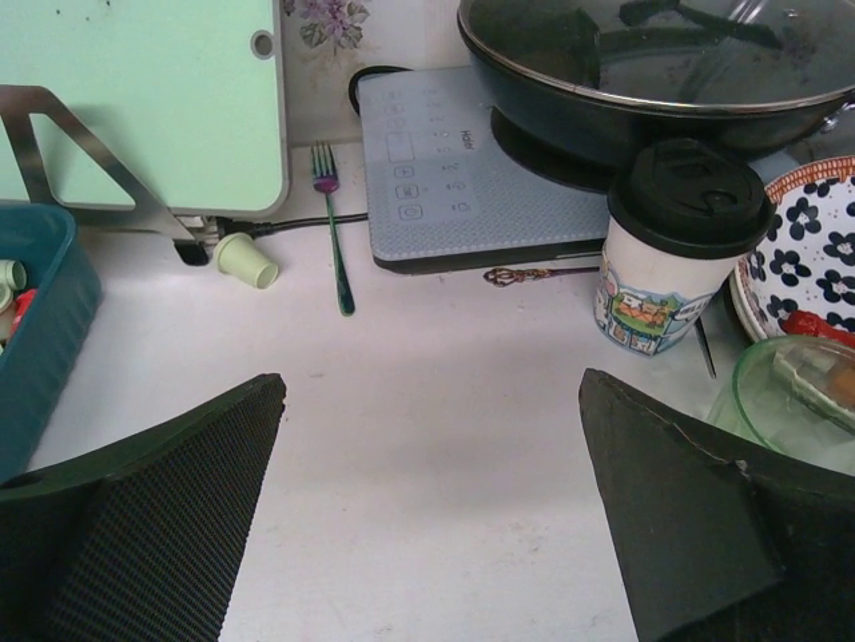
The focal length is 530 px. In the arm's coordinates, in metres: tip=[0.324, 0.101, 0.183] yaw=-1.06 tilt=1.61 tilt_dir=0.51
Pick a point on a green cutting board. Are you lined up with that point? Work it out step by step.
Green cutting board: at (167, 79)
Spot straight below the gripper: (442, 575)
Offset right in the picture ≈ -0.185 m
Offset up in the picture ≈ 0.289 m
Picture right, in the arm's axes = (cos(yaw), sin(yaw)) = (cos(-1.06), sin(-1.06)) = (0.489, -0.872)
Picture up, in the arm's axes = (-sin(yaw), cos(yaw)) = (0.872, 0.489)
Move = offset right × picture right + offset up × picture up = -0.185 × (0.489, -0.872) + 0.289 × (0.872, 0.489) = (0.162, 0.303) m
New position = tip + move = (0.324, 0.101) + (0.162, 0.303) = (0.486, 0.404) m
Distance to move = √(0.162² + 0.303²) = 0.344 m
Lined up (within 0.02 m)? 0.344 ≥ 0.02, so no
